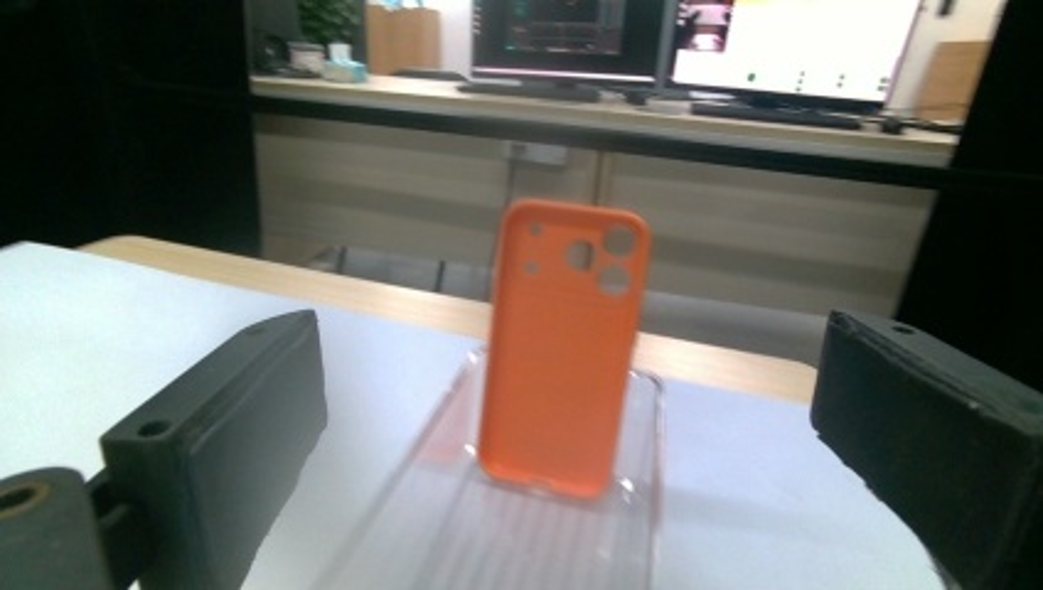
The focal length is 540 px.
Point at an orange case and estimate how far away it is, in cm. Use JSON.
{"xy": [574, 247], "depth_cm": 27.1}
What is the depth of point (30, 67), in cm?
117.4
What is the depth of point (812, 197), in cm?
134.4
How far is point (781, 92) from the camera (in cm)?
153.4
